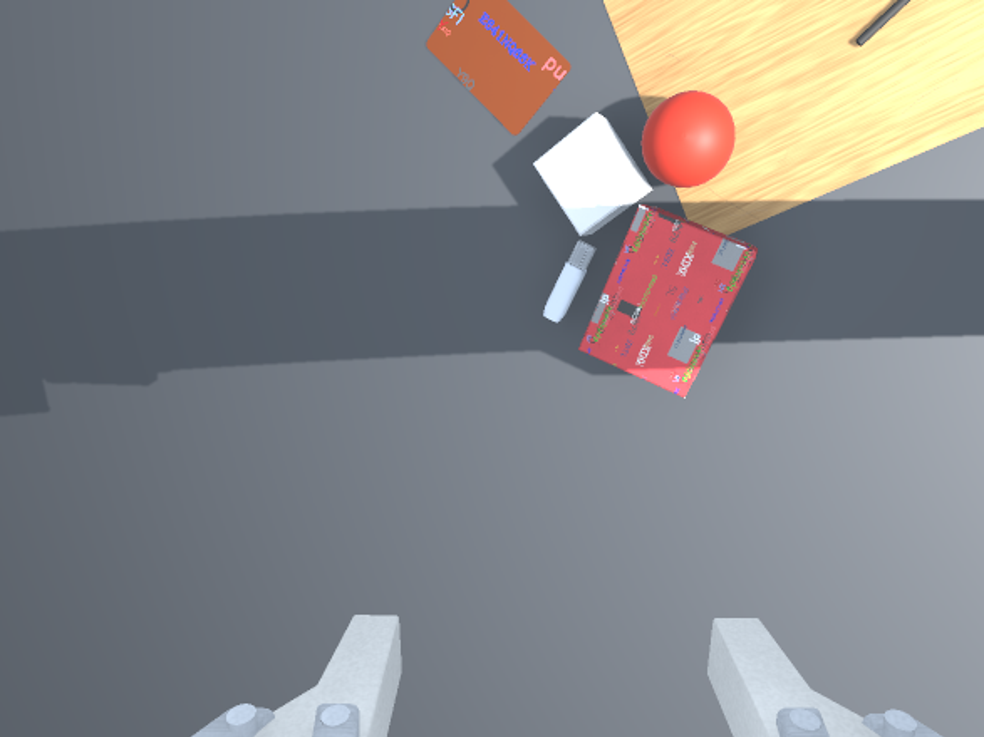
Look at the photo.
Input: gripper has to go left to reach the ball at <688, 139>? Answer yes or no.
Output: no
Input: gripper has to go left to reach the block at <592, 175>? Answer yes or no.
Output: no
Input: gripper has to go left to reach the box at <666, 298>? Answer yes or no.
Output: no
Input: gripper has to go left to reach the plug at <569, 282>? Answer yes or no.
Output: no
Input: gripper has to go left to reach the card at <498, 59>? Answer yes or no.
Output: yes
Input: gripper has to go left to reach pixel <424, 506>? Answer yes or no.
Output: yes
